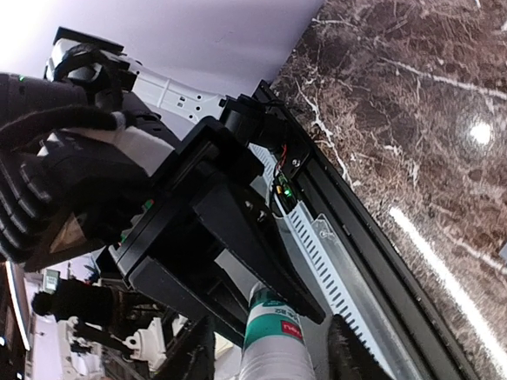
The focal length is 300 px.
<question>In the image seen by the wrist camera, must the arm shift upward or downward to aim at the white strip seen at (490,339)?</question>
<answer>Down.</answer>
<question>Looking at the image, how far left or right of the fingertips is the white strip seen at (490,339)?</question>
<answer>Right by 21.5 cm.</answer>
